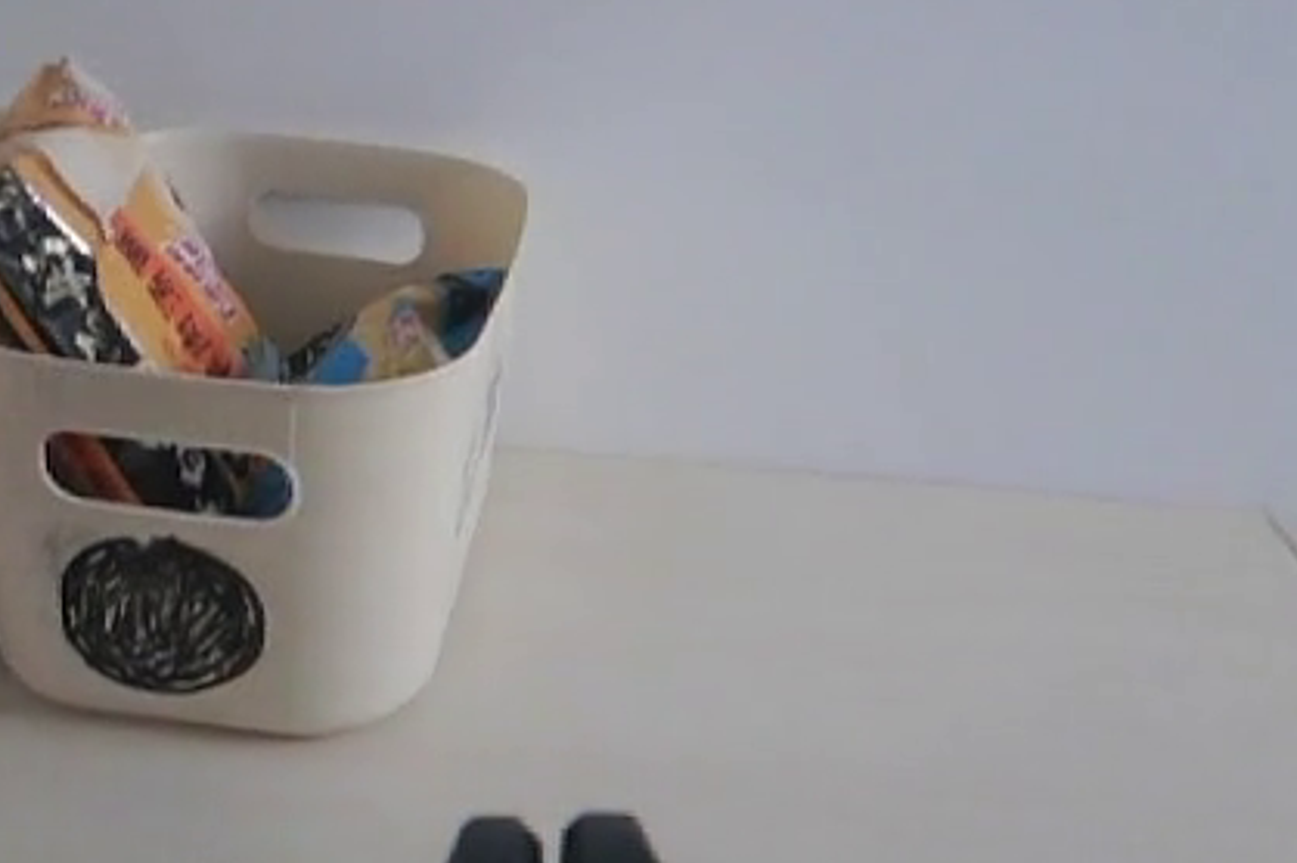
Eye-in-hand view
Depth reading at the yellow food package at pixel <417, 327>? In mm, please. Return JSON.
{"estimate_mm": 561}
